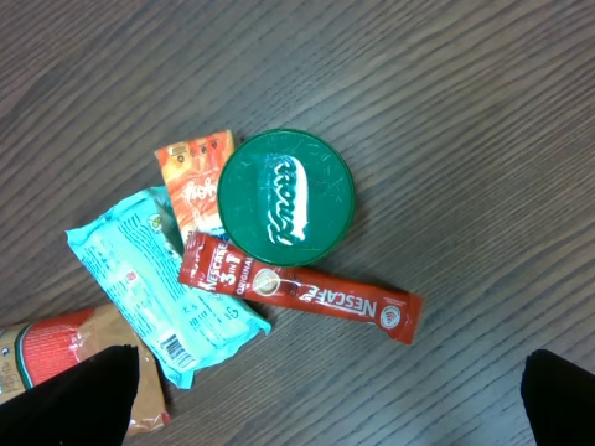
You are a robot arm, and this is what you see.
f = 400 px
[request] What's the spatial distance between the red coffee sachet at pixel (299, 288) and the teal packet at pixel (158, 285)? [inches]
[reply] about 4 inches
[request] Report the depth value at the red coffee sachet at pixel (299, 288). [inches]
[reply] about 10 inches
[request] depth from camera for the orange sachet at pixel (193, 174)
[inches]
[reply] about 10 inches
